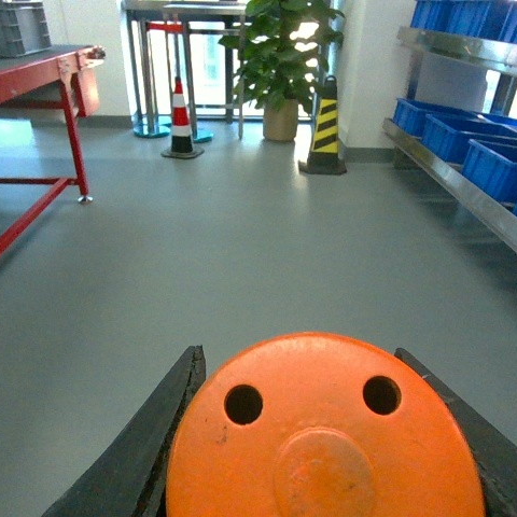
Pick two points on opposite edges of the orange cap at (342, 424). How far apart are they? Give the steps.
Actual size ~ 4.2 cm
Edge pixels: (180, 424), (456, 424)
Apparent size = 456 - 180 = 276 px
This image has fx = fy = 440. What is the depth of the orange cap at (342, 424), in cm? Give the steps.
Distance from the camera = focal length * actual size / apparent size = 440 * 4.2 / 276 = 6.7 cm
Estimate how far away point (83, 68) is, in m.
2.566
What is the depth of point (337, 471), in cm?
6.1
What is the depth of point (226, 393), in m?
0.067
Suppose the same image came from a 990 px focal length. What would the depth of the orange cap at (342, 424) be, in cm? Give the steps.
Distance from the camera = focal length * actual size / apparent size = 990 * 4.2 / 276 = 15.1 cm
